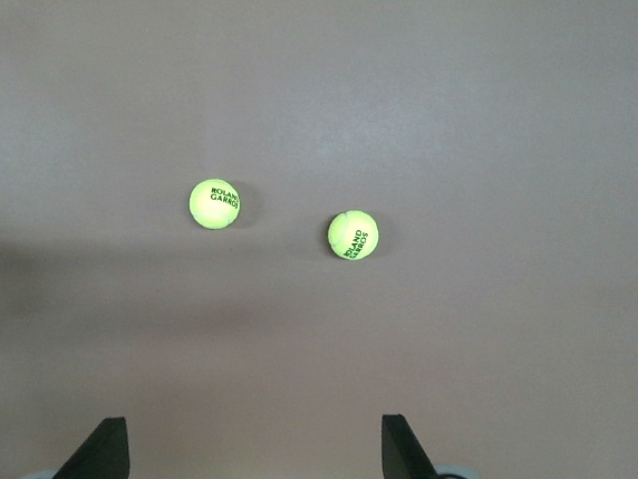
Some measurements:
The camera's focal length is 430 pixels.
In this image, the depth of the yellow-green tennis ball @ 215,203 is roughly 0.57 metres.
Lining up the fingers on the yellow-green tennis ball @ 215,203 means moving them 0.07 metres to the left and 0.09 metres up.
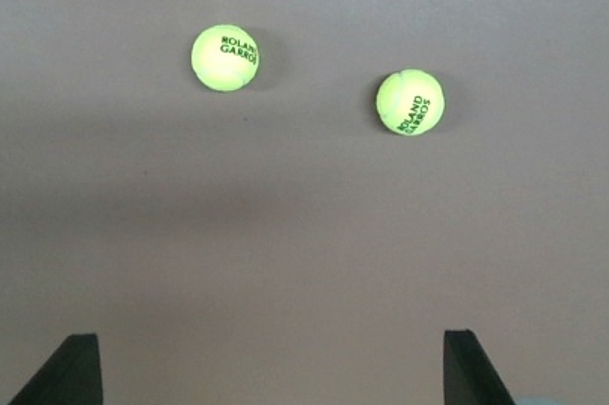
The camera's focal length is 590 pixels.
In this image, the depth of the yellow-green tennis ball @ 409,101 is roughly 0.58 metres.
Lining up the fingers on the yellow-green tennis ball @ 409,101 means moving them 0.11 metres to the right and 0.04 metres up.
